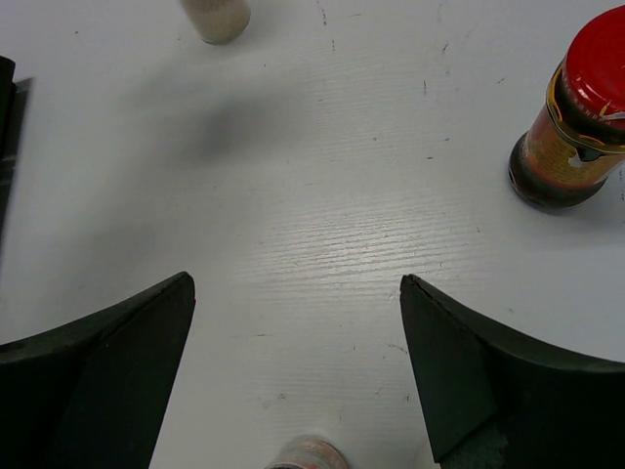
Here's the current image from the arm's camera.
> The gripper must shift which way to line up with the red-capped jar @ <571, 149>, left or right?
right
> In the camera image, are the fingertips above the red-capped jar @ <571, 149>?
no
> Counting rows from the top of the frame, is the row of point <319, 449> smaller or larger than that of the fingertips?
larger
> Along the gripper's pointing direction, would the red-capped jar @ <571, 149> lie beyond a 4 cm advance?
yes
